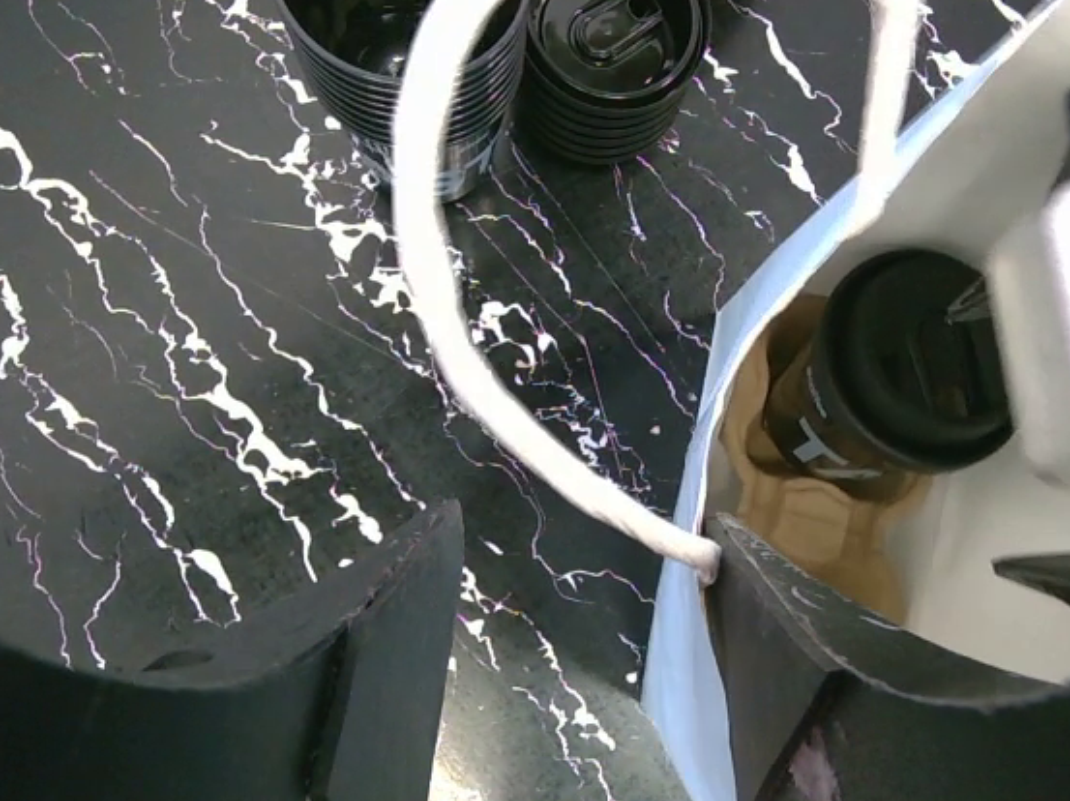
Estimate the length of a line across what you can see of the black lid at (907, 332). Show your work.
Physical size ~ 8.3 cm
Opposite edges: (891, 253), (935, 470)
Size in pixels = sqrt((935 - 891)**2 + (470 - 253)**2) = 221 px
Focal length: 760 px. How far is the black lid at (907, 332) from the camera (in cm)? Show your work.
Depth = focal length * physical size / size in pixels = 760 * 8.3 / 221 = 28.5 cm
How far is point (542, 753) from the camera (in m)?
0.371
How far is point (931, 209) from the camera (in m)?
0.271
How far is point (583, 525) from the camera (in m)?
0.386
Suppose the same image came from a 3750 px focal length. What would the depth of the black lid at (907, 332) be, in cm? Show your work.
Depth = focal length * physical size / size in pixels = 3750 * 8.3 / 221 = 140.8 cm
